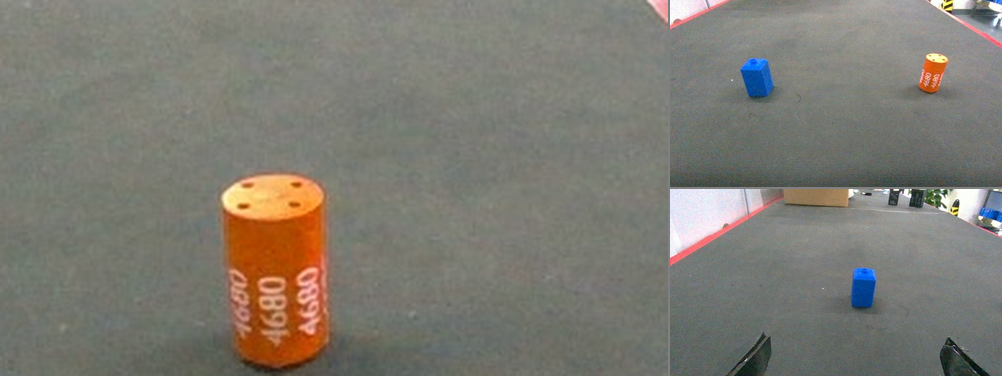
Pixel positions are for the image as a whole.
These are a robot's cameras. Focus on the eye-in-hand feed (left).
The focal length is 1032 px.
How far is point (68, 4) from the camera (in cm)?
104.7
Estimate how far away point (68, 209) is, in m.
0.622
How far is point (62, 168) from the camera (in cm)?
67.5
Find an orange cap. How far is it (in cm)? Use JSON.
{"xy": [278, 269], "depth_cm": 44.1}
